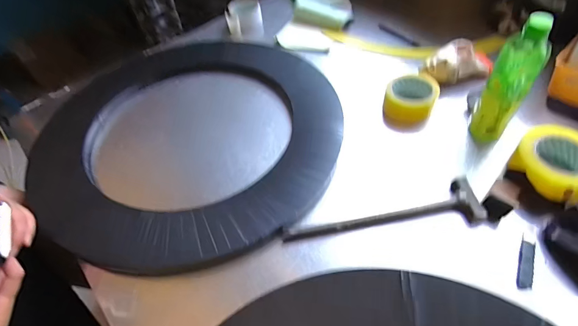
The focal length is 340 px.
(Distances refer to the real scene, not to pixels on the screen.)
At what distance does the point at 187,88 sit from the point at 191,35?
0.809 feet

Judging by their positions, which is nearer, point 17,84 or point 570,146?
point 570,146

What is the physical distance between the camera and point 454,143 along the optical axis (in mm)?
671

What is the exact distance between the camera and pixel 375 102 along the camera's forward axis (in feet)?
2.46

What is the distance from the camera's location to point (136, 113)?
730 mm

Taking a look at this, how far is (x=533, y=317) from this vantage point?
36.3 centimetres

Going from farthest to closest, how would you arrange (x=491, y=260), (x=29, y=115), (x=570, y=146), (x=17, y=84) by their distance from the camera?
(x=17, y=84), (x=29, y=115), (x=570, y=146), (x=491, y=260)

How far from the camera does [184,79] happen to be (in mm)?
800

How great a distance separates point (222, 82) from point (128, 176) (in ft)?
1.00

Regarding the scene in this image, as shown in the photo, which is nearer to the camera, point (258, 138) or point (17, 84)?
point (258, 138)

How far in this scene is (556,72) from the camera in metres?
0.66

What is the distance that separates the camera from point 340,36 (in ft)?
2.92

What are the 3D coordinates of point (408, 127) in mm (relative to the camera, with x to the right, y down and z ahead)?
(238, -71, 683)

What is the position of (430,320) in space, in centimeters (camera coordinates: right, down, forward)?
(15.7, 17.5, 38.0)

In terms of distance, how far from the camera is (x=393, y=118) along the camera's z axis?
0.69 m

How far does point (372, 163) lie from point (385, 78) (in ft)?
0.67

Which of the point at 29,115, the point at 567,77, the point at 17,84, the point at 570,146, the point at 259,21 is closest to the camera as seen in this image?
the point at 570,146

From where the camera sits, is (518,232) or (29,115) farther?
(29,115)

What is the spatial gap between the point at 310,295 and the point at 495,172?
451 millimetres

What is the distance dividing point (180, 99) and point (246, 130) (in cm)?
18.6

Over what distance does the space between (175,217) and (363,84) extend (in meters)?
0.49

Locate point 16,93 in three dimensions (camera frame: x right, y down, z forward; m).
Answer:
(-1.206, -0.306, 1.513)

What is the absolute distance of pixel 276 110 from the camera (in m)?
0.71
